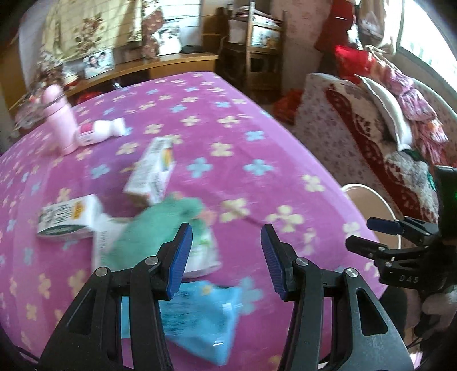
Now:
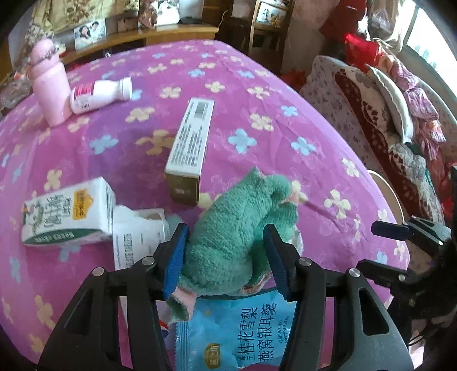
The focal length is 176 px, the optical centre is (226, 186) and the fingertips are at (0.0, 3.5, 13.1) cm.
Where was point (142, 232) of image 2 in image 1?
[112, 230]
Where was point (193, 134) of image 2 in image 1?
[147, 166]
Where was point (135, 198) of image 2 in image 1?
[115, 209]
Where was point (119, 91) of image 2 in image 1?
[113, 129]
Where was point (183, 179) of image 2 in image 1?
[136, 197]
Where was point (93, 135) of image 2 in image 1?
[93, 164]
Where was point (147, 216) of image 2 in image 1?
[119, 221]
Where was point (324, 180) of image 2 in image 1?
[274, 197]
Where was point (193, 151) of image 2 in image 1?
[146, 178]
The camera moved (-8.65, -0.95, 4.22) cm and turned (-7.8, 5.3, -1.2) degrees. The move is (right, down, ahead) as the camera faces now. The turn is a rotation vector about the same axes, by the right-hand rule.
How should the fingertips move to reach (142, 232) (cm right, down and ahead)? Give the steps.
Same point in image 1: (112, 230)
Lens distortion: too large to triangulate
Estimated depth: about 12.5 cm
Right of the camera: about -6.6 cm
Down from the camera: about 3.6 cm
From the fingertips = (right, down, depth) - fingertips = (-6.6, 3.6, 12.5) - (0.0, 3.5, 13.1) = (-6.6, 0.1, -0.6) cm
Would the fingertips close on that exact spot? no
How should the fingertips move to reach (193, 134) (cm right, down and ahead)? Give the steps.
Same point in image 1: (147, 166)
Lens distortion: too large to triangulate
Estimated depth: about 14.4 cm
Right of the camera: about -2.8 cm
Down from the camera: about -4.4 cm
From the fingertips = (right, down, depth) - fingertips = (-2.8, -4.4, 14.4) - (0.0, 3.5, 13.1) = (-2.8, -7.9, 1.3) cm
Would the fingertips close on that exact spot? no
